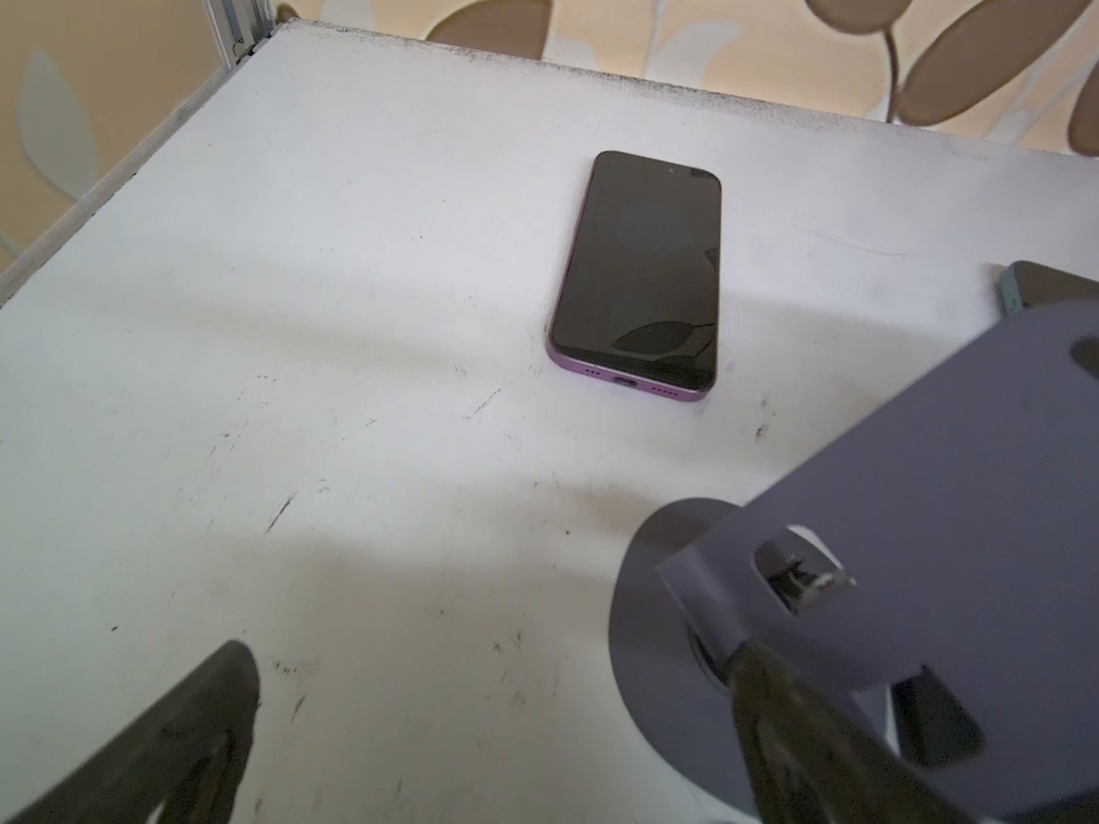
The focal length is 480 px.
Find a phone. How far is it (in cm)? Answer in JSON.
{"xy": [633, 324], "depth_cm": 20.6}
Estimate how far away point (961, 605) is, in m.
0.08
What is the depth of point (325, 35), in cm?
34.4
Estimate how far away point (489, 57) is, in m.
0.34
